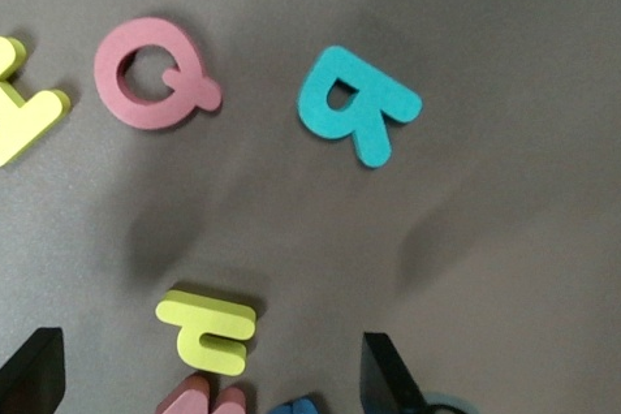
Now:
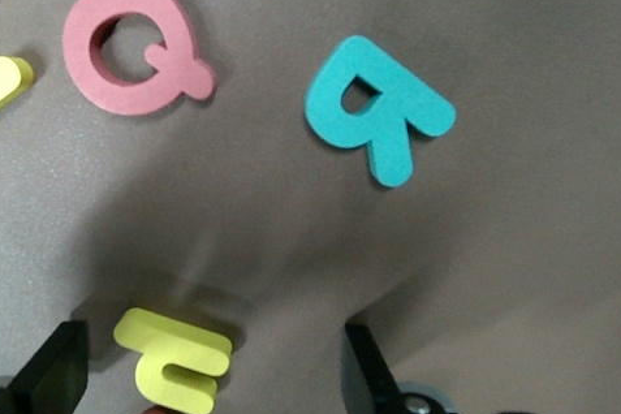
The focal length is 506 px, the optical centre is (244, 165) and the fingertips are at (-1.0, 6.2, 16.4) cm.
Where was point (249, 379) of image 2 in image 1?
[272, 341]
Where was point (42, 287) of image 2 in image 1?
[91, 279]
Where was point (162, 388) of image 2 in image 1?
[200, 355]
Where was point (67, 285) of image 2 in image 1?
[112, 276]
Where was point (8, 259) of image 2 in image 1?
[60, 259]
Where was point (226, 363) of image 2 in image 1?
[252, 328]
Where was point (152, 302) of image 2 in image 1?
[186, 283]
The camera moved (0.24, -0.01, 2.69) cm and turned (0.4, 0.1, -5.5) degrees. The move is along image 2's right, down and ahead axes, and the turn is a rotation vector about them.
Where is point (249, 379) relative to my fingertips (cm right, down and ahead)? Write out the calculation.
Same point in image 1: (272, 341)
Lens distortion: small
Without the rotation = (272, 341) rotated by (-0.4, -0.1, 5.5) degrees = (254, 347)
Shift in y = 347 - 379 = -32 px
Pixels from centre = 347 - 165 = 182 px
Depth = (focal length * move down - pixels from centre * move ahead) / shift = (506 * (-0.01) - 182 * 2.69) / (-32) = (-5.06 - 489.58) / (-32) = -494.64 / (-32) = 15.5 cm
Right of the camera = (x - centre x) * depth / focal length = (249 - 244) * 15.5 / 506 = 0.2 cm
Down from the camera = (y - centre y) * depth / focal length = (379 - 165) * 15.5 / 506 = 6.6 cm
From the fingertips = (right, down, depth) - fingertips = (0.2, 6.6, 15.5) - (-1.0, 6.2, 16.4) = (1.2, 0.4, -0.9) cm
Between the fingers? yes
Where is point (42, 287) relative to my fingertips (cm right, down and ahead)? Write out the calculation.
Same point in image 1: (91, 279)
Lens distortion: small
Without the rotation = (91, 279) rotated by (-0.4, -0.1, 5.5) degrees = (79, 268)
Shift in x = 79 - 42 = 37 px
Pixels from centre = 79 - 244 = -165 px
Depth = (focal length * move right - pixels from centre * move ahead) / shift = (506 * 0.24 - (-165) * 2.69) / 37 = (121.44 - (-443.85)) / 37 = 565.29 / 37 = 15.3 cm
Right of the camera = (x - centre x) * depth / focal length = (42 - 244) * 15.3 / 506 = -6.1 cm
Down from the camera = (y - centre y) * depth / focal length = (287 - 165) * 15.3 / 506 = 3.7 cm
From the fingertips = (right, down, depth) - fingertips = (-6.1, 3.7, 15.3) - (-1.0, 6.2, 16.4) = (-5.1, -2.5, -1.1) cm
Between the fingers? no
